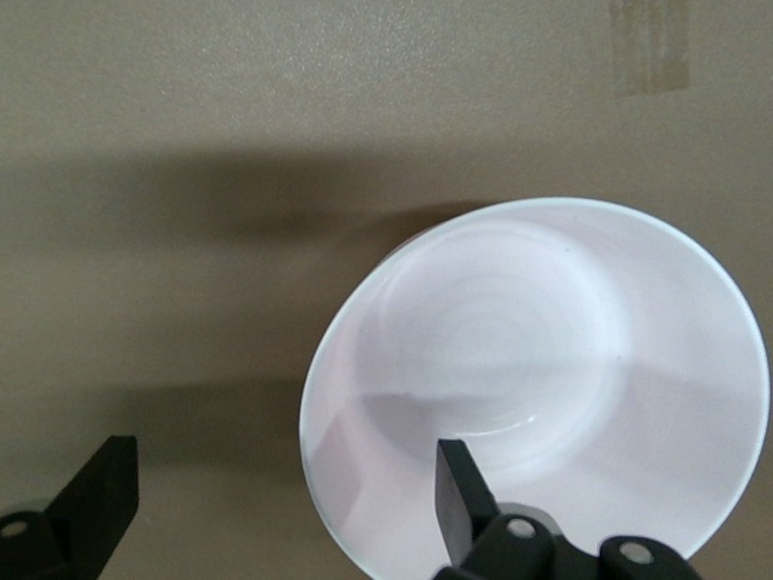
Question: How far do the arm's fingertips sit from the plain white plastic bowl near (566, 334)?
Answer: 9.7 cm

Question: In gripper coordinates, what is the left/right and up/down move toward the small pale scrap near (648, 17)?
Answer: right by 10.5 cm, then up by 12.8 cm

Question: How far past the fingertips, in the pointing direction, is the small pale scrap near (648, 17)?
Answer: 0.7 cm

